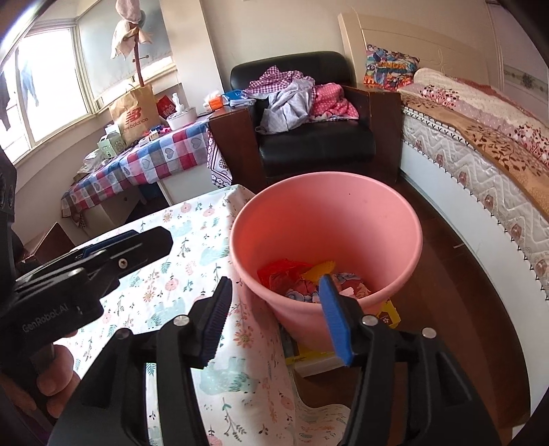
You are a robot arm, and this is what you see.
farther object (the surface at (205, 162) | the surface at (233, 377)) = the surface at (205, 162)
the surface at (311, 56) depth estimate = 106 cm
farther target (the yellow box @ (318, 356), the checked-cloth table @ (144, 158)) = the checked-cloth table
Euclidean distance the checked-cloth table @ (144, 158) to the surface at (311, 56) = 121 cm
